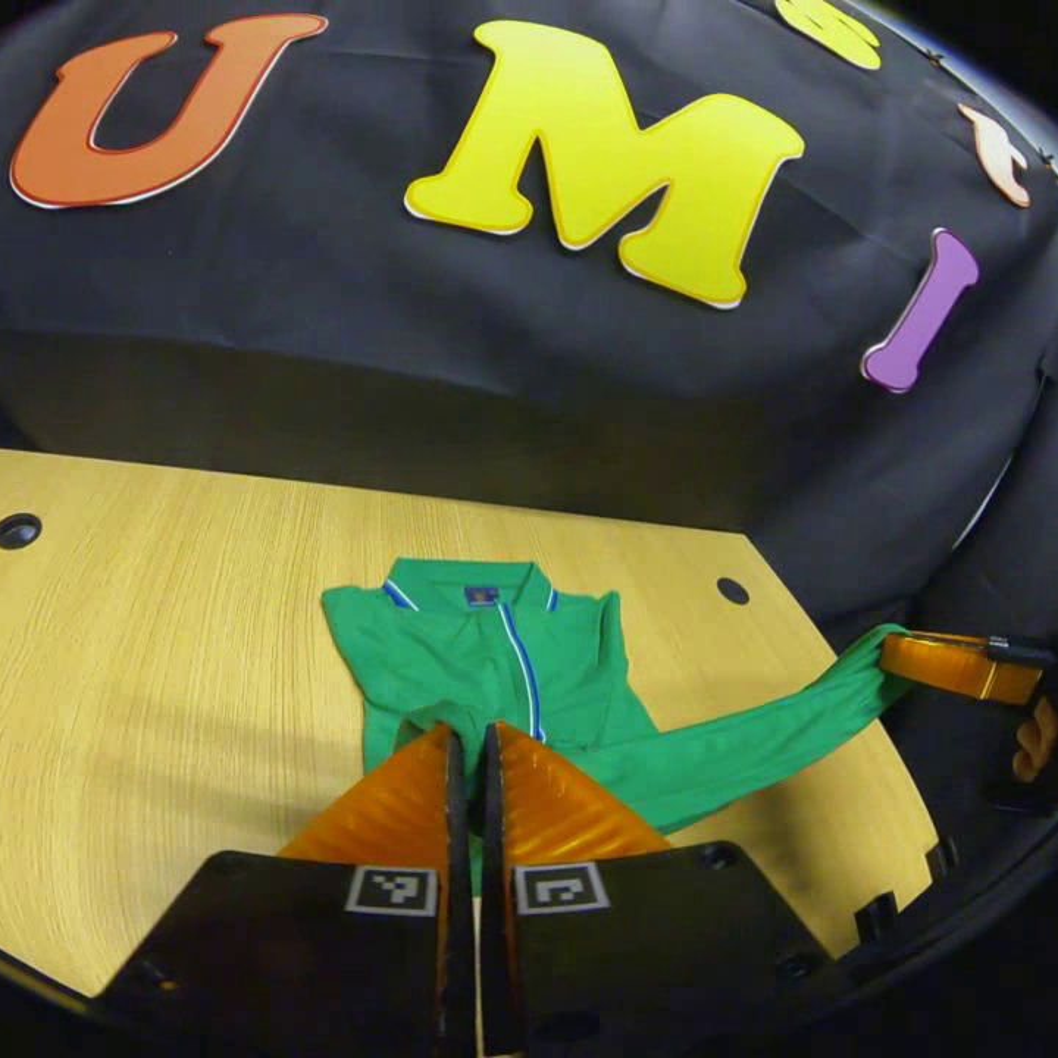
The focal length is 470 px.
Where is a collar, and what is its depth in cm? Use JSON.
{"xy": [426, 585], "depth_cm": 43.5}
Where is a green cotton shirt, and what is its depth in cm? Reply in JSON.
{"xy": [472, 648], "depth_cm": 37.7}
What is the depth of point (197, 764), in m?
0.24
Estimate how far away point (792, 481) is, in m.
0.52
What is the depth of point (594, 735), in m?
0.34
